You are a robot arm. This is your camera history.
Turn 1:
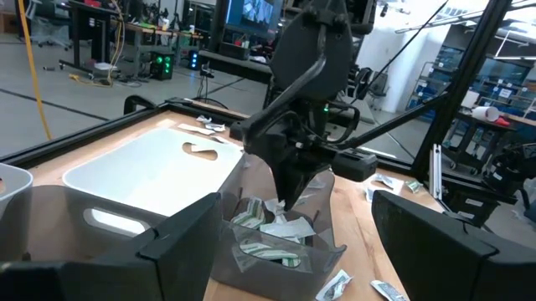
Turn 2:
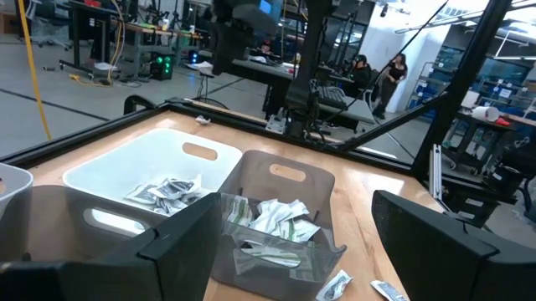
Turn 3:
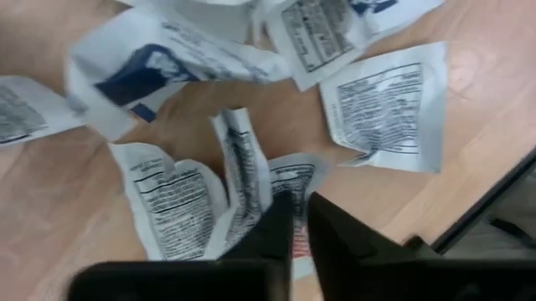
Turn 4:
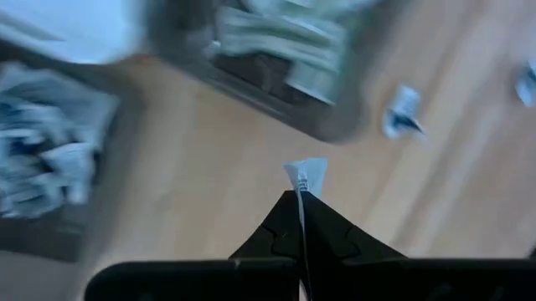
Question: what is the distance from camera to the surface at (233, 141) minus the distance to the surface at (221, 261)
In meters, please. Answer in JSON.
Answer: {"estimate_m": 0.196}

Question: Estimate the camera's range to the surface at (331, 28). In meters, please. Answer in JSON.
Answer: {"estimate_m": 0.198}

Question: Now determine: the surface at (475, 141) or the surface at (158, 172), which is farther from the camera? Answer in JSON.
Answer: {"estimate": "surface at (475, 141)"}

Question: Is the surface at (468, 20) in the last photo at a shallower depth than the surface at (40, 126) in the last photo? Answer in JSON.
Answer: {"estimate": false}

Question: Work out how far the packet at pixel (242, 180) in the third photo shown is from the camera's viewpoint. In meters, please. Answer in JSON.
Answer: {"estimate_m": 0.094}

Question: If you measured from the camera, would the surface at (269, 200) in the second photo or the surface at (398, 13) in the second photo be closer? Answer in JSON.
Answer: {"estimate": "surface at (269, 200) in the second photo"}

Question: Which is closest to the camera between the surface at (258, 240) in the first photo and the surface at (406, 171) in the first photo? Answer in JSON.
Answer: {"estimate": "surface at (258, 240) in the first photo"}

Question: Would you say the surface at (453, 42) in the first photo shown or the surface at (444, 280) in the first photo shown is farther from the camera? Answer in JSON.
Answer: {"estimate": "surface at (453, 42) in the first photo shown"}

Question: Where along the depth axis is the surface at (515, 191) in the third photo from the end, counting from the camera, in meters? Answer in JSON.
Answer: {"estimate_m": 0.787}

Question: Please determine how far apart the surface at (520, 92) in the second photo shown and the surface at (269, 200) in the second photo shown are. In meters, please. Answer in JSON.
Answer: {"estimate_m": 5.018}

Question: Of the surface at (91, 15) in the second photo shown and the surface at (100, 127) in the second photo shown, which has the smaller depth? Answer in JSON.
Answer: {"estimate": "surface at (100, 127) in the second photo shown"}

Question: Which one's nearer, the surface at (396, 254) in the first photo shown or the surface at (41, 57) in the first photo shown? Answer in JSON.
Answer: {"estimate": "surface at (396, 254) in the first photo shown"}

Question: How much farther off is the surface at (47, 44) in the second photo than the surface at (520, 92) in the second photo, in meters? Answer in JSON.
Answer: {"estimate_m": 0.680}

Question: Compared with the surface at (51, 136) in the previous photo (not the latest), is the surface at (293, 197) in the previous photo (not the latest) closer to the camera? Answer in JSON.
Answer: {"estimate": false}

